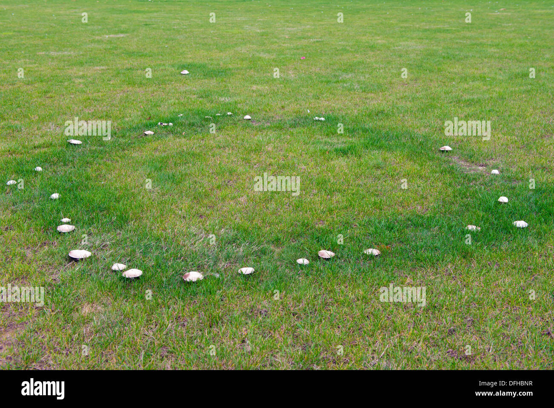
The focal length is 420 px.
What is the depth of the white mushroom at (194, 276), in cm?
327.3
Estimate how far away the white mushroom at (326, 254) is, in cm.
356.6
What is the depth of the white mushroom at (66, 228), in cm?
386.1
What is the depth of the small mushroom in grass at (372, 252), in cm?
363.5
